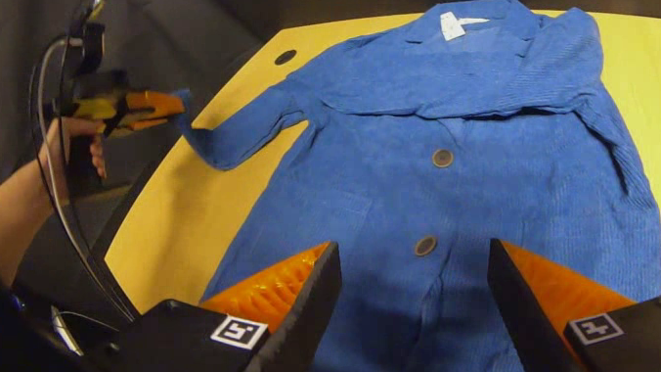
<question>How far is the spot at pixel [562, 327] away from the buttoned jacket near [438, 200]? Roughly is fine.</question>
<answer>8 in</answer>
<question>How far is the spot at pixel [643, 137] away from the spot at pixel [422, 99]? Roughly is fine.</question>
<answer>10 in</answer>
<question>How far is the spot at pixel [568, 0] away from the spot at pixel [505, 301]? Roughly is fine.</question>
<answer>21 in</answer>
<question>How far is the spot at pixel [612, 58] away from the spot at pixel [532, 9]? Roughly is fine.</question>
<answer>8 in</answer>
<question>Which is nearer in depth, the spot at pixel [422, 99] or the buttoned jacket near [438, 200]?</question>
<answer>the buttoned jacket near [438, 200]</answer>
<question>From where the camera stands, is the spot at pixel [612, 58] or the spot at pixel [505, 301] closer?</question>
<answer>the spot at pixel [505, 301]</answer>
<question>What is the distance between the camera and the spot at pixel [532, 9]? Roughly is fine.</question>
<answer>14 in</answer>
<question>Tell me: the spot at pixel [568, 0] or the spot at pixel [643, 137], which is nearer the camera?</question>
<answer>the spot at pixel [643, 137]</answer>
